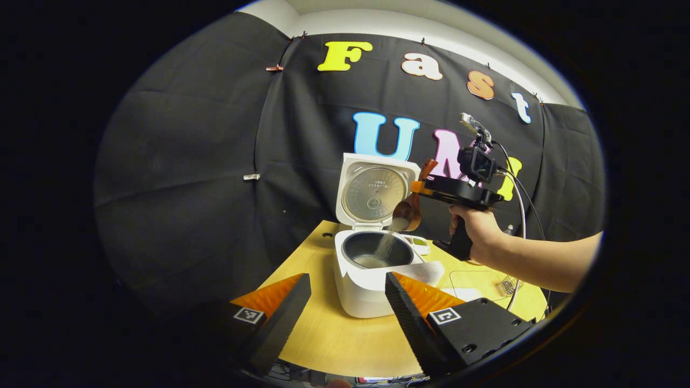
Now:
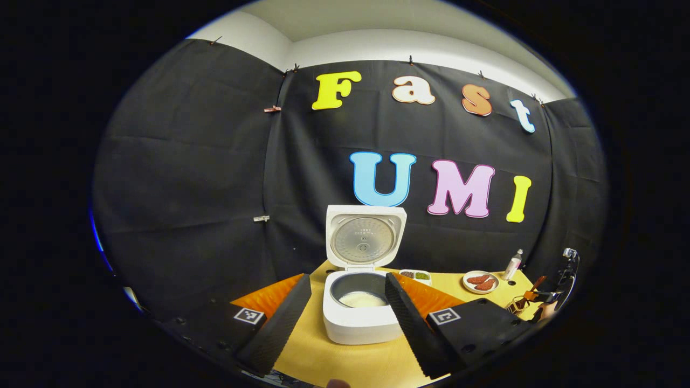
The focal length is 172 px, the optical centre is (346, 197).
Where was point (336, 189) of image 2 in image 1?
[335, 147]
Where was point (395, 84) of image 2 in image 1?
[406, 58]
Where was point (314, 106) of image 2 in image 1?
[319, 68]
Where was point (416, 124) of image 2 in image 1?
[422, 95]
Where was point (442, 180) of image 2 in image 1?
[442, 148]
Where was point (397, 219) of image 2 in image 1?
[411, 173]
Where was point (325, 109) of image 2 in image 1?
[331, 71]
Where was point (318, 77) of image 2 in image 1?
[327, 44]
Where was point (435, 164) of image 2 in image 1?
[437, 132]
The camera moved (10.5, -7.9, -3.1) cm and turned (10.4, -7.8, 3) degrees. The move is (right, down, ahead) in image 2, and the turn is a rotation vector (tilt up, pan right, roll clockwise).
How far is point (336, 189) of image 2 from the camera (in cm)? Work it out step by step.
Same point in image 1: (335, 147)
Lens distortion: too large to triangulate
Depth: about 90.4 cm
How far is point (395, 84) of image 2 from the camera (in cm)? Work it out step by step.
Same point in image 1: (406, 58)
Lens distortion: too large to triangulate
Depth: about 74.7 cm
